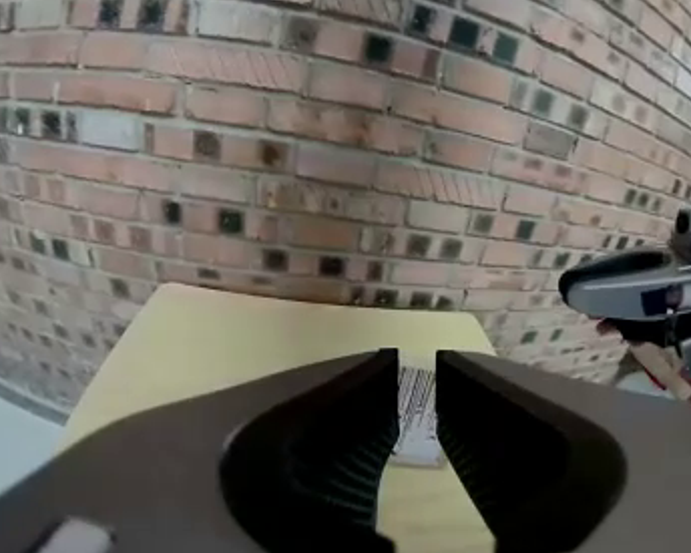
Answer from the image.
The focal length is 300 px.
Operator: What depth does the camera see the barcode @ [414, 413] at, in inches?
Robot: Roughly 13.4 in
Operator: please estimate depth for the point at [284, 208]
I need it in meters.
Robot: Roughly 0.482 m
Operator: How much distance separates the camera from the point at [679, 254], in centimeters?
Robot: Roughly 15.4 cm
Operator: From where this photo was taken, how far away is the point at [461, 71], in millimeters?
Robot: Roughly 357 mm
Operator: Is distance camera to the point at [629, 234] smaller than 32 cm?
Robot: No
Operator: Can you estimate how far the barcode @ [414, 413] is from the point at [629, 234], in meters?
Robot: Roughly 0.694 m
